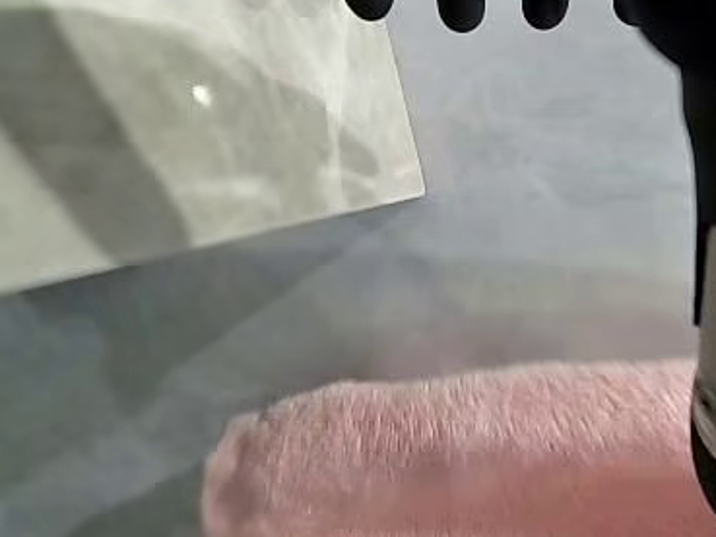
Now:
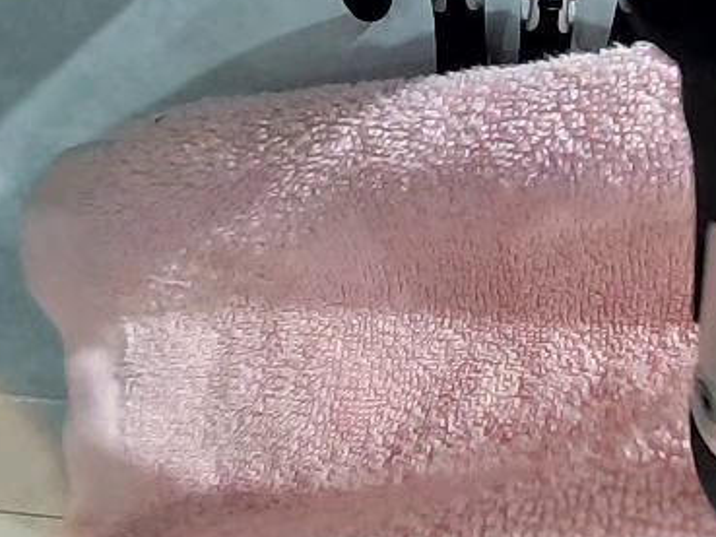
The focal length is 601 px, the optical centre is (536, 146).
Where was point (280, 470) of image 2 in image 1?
out of view
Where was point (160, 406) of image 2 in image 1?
out of view
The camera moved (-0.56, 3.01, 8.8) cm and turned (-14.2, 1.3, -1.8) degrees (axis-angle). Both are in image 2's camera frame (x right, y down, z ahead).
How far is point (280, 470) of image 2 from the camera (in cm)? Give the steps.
Match in image 1: out of view, so can't triangulate
Depth by eye ≈ 15.9 cm
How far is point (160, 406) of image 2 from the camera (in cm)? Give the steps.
Match in image 1: out of view, so can't triangulate
Depth by eye ≈ 17.1 cm
